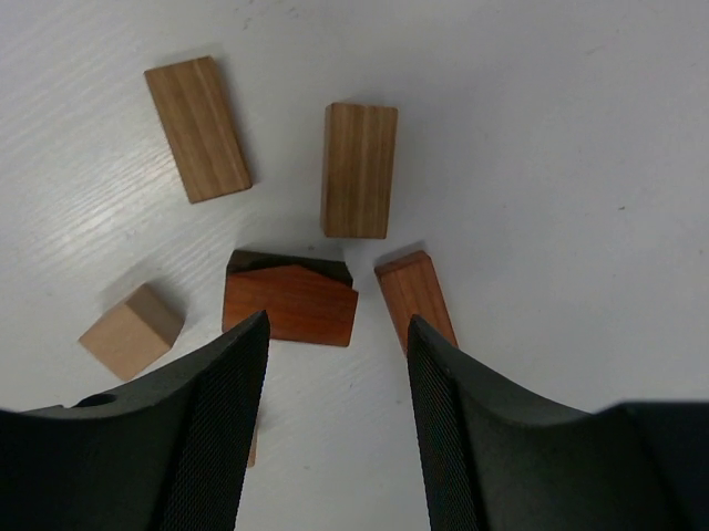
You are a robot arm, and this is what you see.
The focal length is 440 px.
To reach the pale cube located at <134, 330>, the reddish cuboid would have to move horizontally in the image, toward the left.
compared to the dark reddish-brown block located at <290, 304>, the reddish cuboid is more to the right in this shot.
